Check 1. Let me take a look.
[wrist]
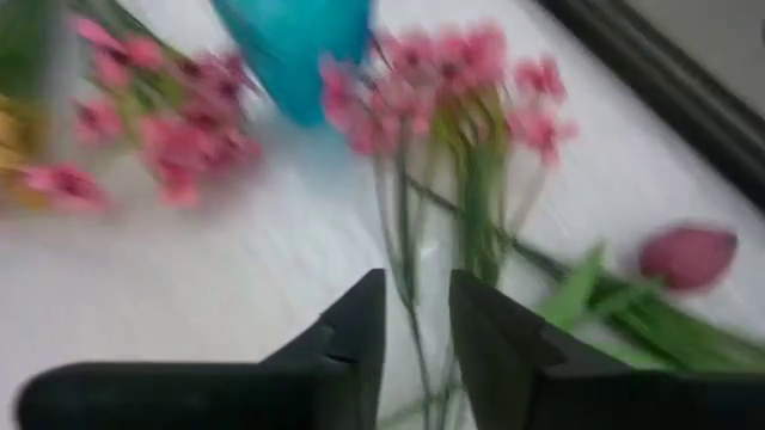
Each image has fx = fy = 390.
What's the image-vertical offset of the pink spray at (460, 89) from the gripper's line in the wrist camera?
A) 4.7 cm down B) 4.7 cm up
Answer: B
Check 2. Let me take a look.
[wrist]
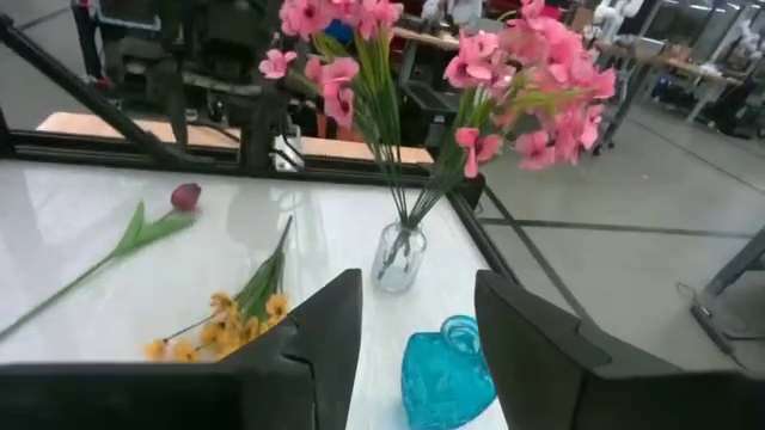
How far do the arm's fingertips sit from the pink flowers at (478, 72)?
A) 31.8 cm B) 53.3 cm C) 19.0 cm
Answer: C
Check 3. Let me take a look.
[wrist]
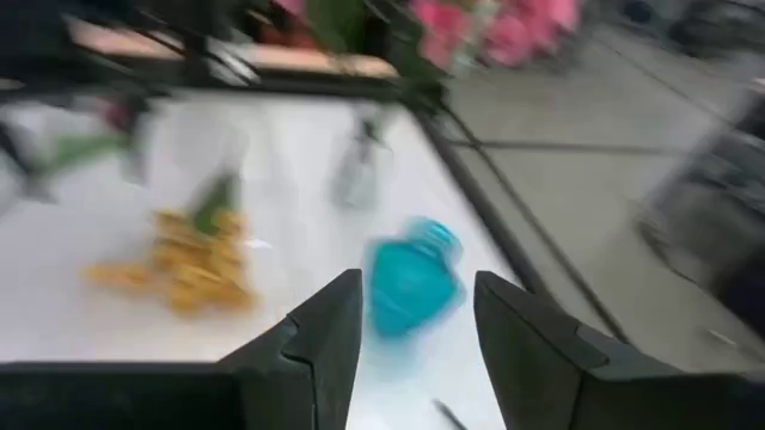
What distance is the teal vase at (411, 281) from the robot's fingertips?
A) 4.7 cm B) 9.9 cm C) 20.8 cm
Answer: C
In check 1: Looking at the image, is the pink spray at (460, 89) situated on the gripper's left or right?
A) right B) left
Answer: A
